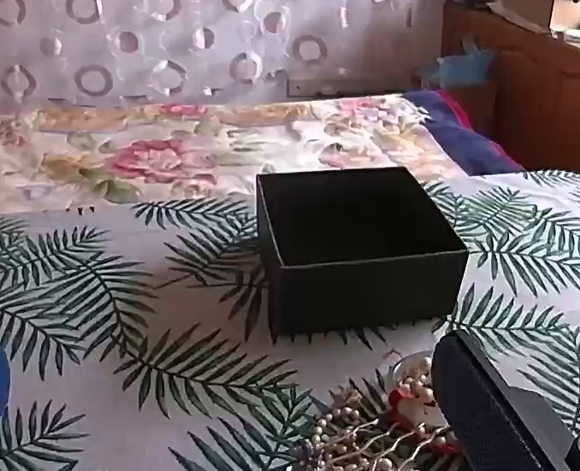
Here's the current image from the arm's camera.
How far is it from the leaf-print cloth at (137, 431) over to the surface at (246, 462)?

0.06 m

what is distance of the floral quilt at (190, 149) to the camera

1.31 m

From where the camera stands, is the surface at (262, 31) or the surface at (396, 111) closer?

the surface at (396, 111)

